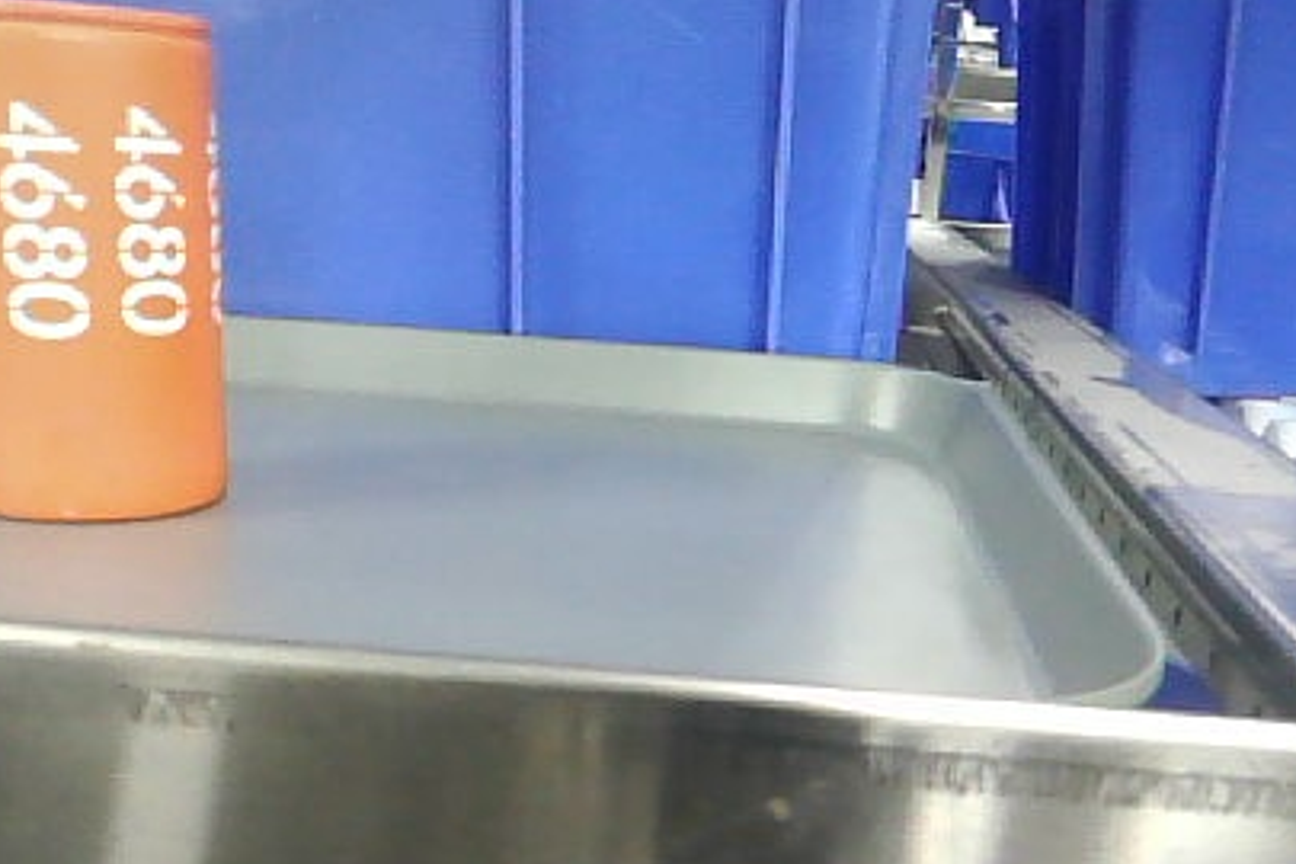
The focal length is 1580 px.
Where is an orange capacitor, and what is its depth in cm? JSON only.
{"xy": [62, 254], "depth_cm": 25.2}
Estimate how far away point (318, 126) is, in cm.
40.1
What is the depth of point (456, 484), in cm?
32.2
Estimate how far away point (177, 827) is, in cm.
17.8
